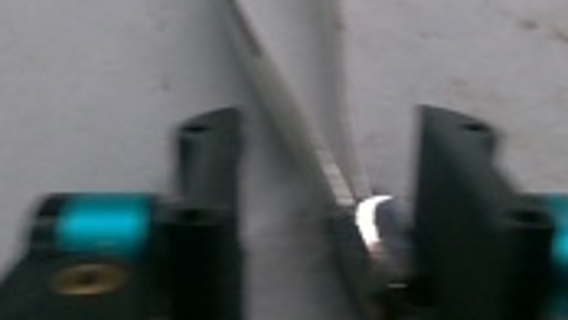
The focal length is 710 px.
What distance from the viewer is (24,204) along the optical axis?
113 millimetres

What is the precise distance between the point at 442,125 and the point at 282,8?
5.4cm

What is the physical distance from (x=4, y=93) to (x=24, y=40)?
0.012 meters

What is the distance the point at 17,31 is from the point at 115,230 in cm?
6.9

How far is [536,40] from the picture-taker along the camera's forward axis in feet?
0.426

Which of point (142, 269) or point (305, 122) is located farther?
point (305, 122)

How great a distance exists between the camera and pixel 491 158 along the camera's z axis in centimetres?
8.2

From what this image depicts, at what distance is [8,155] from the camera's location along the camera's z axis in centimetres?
11.7

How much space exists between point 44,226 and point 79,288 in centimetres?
1.3

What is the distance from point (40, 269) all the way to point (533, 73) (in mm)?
92

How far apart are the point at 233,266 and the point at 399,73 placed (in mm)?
59

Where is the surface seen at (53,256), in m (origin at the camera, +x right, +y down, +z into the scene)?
(-0.024, 0.010, 0.074)

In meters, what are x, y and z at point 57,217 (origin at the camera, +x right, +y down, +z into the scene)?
(-0.026, 0.006, 0.079)

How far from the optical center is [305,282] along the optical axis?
0.107 meters

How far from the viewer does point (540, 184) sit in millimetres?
116

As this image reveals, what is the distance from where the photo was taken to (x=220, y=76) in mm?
125

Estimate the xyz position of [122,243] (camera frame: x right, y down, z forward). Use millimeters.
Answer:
(-18, 9, 76)

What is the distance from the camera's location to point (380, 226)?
85mm

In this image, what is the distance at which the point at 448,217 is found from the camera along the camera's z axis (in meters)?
0.081
